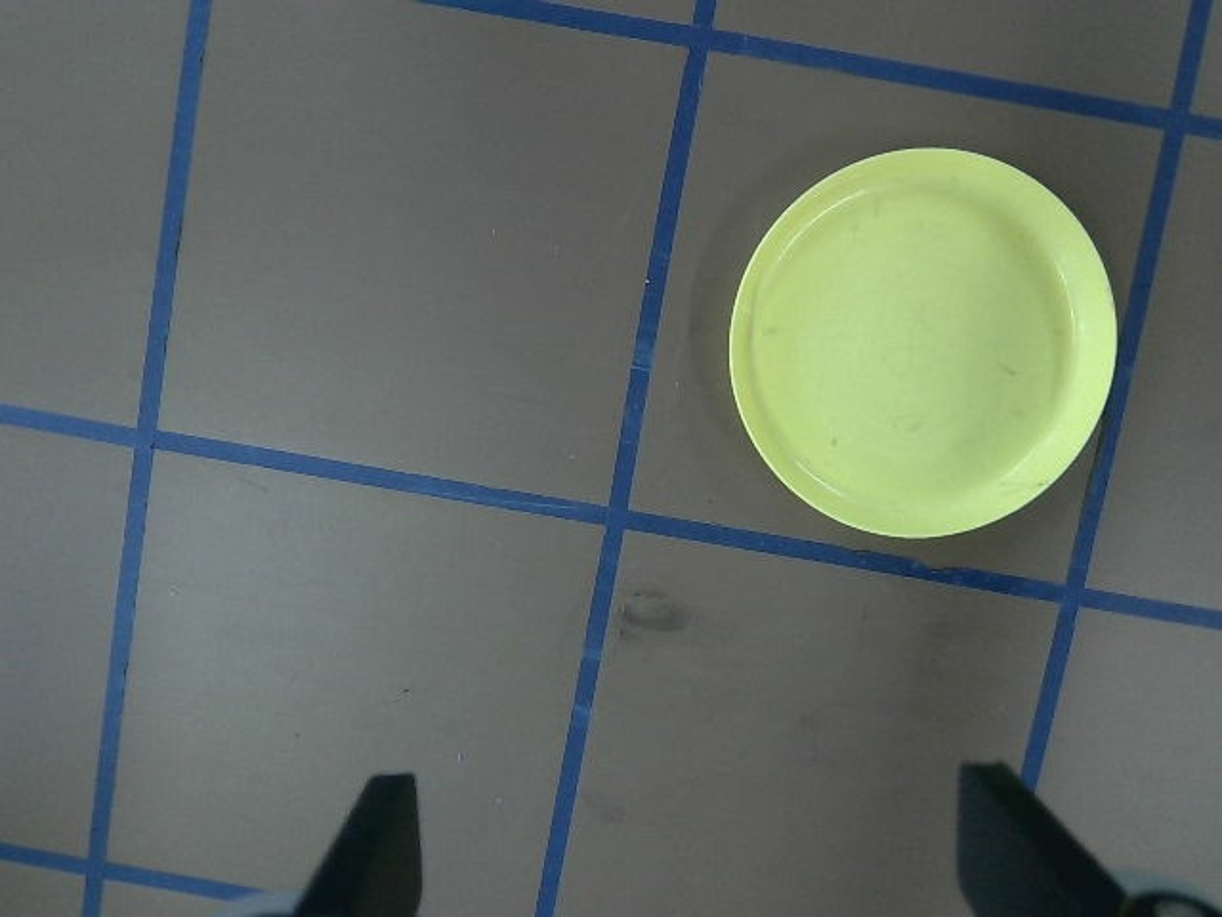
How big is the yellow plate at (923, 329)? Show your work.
Real size ~ 18.4 cm
Edge pixels: (922, 149), (922, 535)
Apparent size = 535 - 149 = 386 px
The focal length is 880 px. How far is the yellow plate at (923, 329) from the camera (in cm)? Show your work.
Depth = focal length * real size / apparent size = 880 * 18.4 / 386 = 41.9 cm
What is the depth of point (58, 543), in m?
0.453
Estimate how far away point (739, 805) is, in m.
0.463
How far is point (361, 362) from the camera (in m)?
0.440
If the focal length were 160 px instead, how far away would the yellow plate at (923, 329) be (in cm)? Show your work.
Depth = focal length * real size / apparent size = 160 * 18.4 / 386 = 7.6 cm
